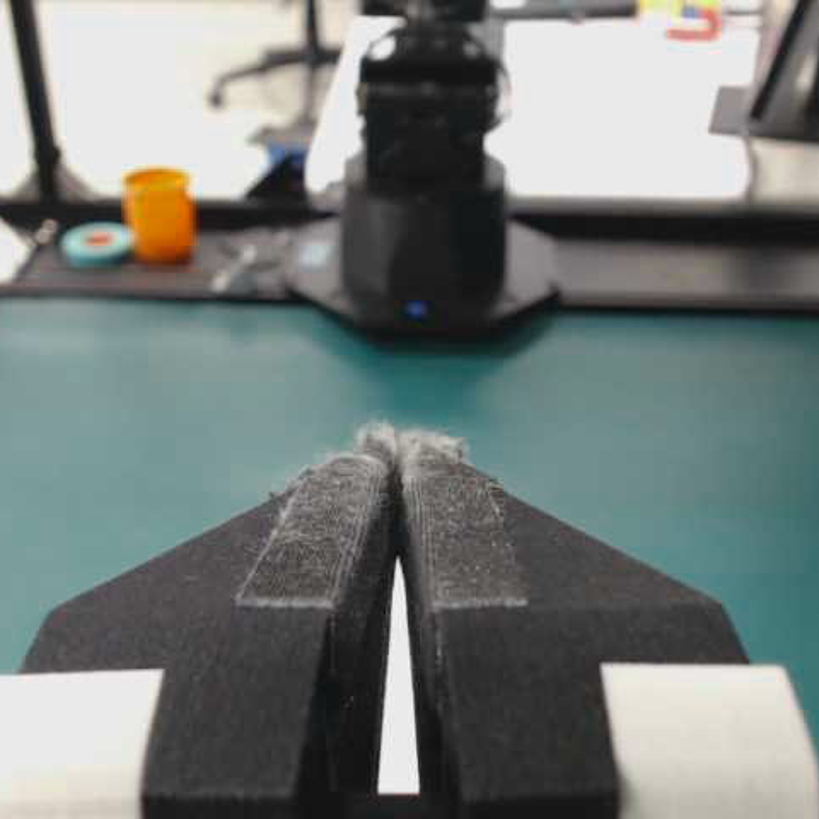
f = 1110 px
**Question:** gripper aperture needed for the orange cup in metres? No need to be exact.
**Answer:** 0.05m

